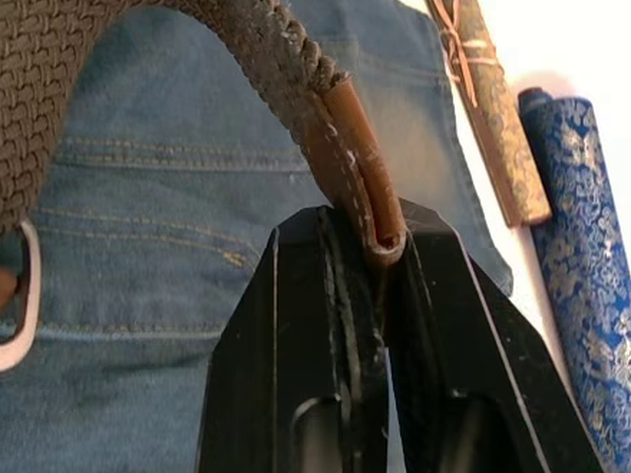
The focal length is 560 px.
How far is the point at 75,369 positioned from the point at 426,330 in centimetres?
14.4

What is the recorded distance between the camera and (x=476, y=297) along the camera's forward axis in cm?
6.7

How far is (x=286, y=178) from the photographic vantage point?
0.29m

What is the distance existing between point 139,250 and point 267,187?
8.7cm

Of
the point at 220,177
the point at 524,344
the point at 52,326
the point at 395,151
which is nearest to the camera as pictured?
the point at 524,344

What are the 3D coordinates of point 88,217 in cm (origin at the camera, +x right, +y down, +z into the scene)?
(-7.7, -0.7, 19.1)

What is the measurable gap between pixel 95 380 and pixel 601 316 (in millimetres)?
477

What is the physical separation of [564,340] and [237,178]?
0.42 metres

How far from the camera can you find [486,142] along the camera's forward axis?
554mm

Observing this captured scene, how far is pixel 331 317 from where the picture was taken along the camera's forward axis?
64mm

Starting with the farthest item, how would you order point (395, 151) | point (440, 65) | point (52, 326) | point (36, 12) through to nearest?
point (440, 65), point (395, 151), point (52, 326), point (36, 12)

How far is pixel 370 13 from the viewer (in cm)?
41.6

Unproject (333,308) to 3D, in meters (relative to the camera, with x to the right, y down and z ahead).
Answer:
(0.002, 0.008, 0.066)

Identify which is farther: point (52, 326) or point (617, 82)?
point (617, 82)

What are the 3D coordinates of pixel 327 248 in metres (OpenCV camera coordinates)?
(0.002, 0.001, 0.072)

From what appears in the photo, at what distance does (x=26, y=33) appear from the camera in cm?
10.1

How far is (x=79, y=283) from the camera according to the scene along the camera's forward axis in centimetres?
18.3

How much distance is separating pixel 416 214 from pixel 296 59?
2.7 centimetres

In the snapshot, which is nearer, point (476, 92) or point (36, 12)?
point (36, 12)

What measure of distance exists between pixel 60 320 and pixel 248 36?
12.2 centimetres

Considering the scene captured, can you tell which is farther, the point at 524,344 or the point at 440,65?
the point at 440,65

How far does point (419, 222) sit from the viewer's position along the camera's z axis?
74 millimetres

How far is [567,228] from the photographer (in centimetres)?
54.8
